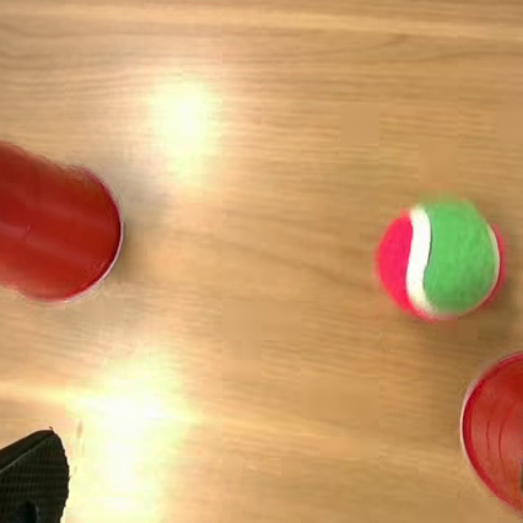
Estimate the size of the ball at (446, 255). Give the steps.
True size ≈ 6.1 cm
Edge pixels: (392, 297), (489, 224)
Size in the image = √((489 − 392)² + (297 − 224)²) = 121 px
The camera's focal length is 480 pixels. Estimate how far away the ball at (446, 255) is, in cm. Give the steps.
Distance = focal length × true size ÷ size in the image = 480 × 6.1 ÷ 121 = 24.2 cm
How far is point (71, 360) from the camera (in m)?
0.313
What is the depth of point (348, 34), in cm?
32.3
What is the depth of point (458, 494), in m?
0.275
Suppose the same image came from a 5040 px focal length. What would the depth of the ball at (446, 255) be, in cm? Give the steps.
Distance = focal length × true size ÷ size in the image = 5040 × 6.1 ÷ 121 = 254.1 cm
